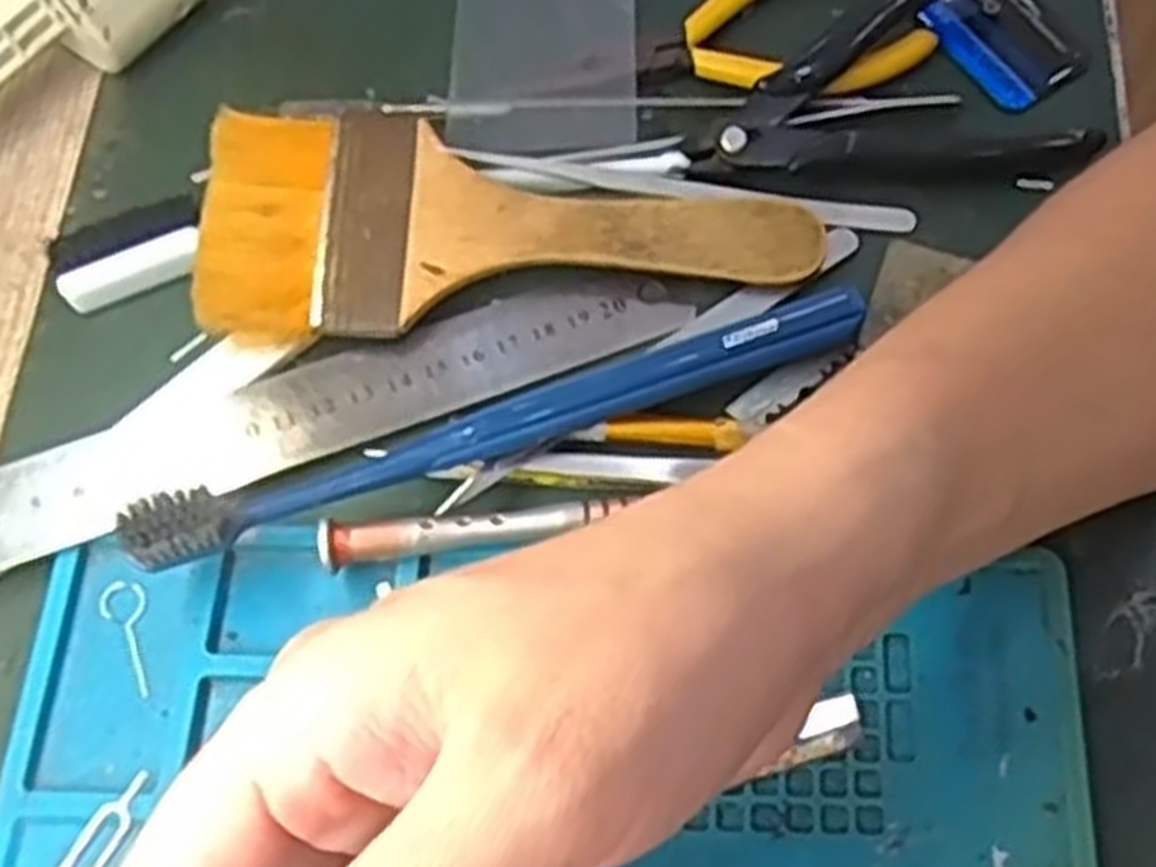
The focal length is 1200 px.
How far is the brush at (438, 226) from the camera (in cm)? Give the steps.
Edges: (200, 226), (825, 243)
Real span parallel to the image plane ≈ 17.0 cm
Span in pixels = √((825 - 200)² + (243 - 226)²) = 625 px
Depth = focal length × real span / span in pixels = 1200 × 17.0 / 625 = 32.6 cm
